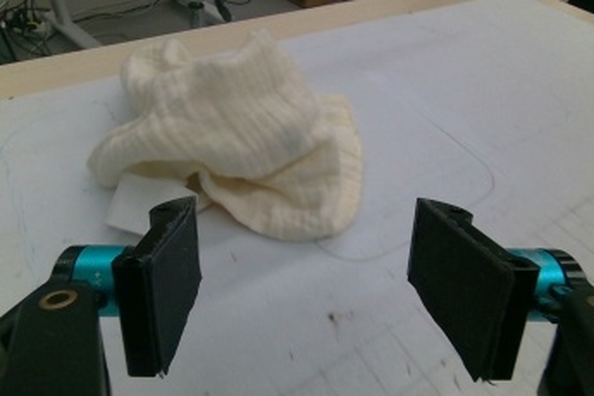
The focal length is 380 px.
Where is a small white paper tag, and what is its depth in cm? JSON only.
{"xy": [143, 193], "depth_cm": 19.6}
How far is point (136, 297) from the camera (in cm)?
7.2
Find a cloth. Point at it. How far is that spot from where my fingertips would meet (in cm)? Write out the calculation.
Where the fingertips would meet: at (300, 231), depth: about 11.4 cm
Cloth: at (235, 133), depth: about 19.0 cm
Forward = object depth - fingertip depth = 19.0 - 11.4 = 7.6 cm
Right of the fingertips: about -2.7 cm
Down from the fingertips: about -4.5 cm
Straight-line distance = sqrt(forward^2 + right^2 + down^2) = sqrt(7.6^2 + (-2.7)^2 + (-4.5)^2) = 9.2 cm
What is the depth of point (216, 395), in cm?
15.2
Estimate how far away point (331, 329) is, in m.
0.174
